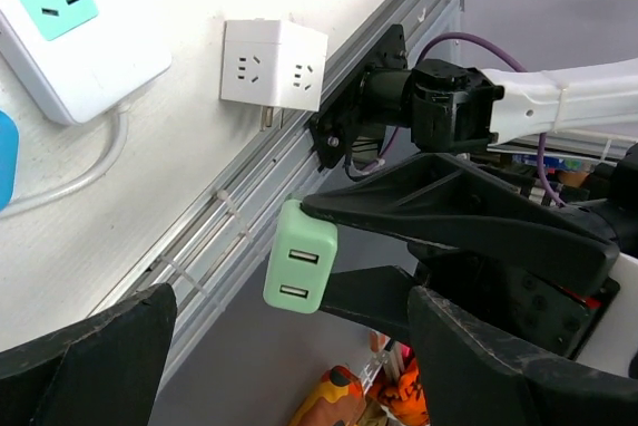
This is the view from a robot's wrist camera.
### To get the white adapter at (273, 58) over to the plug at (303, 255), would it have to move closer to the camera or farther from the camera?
Closer

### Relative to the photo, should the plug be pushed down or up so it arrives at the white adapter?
Up

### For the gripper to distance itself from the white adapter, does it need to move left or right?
Right

